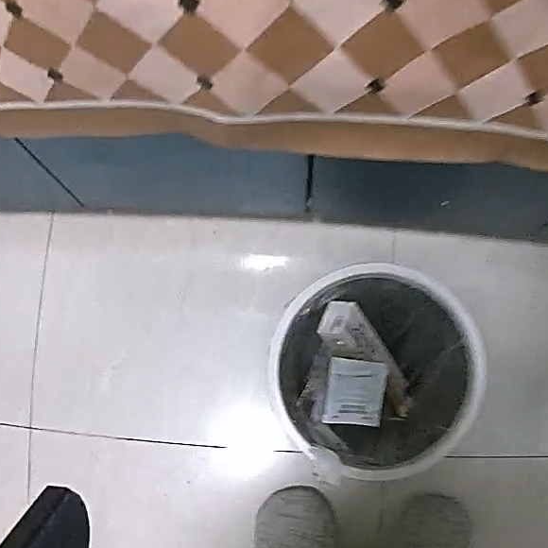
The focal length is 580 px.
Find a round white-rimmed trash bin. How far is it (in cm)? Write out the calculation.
Location: (420, 321)
Edge pixels: (376, 264), (376, 480)
Apparent size = 480 − 264 = 216 px
Actual size ≈ 25.6 cm
Depth = focal length × actual size ÷ apparent size = 580 × 25.6 ÷ 216 = 68.7 cm
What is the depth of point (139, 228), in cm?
95.7
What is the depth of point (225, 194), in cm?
80.2
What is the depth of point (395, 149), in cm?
48.3
